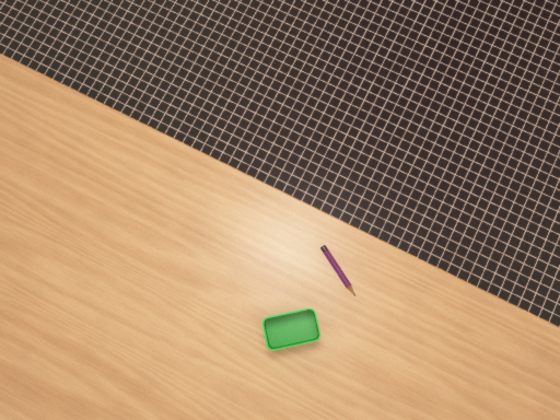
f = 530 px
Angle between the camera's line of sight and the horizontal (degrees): 79 deg
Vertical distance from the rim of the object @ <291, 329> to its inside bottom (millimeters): 41 mm
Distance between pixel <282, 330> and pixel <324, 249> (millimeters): 135 mm
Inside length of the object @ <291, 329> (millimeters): 73 mm
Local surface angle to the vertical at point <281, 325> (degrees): 90 deg
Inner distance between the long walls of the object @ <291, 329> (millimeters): 43 mm
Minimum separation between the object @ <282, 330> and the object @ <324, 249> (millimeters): 59 mm
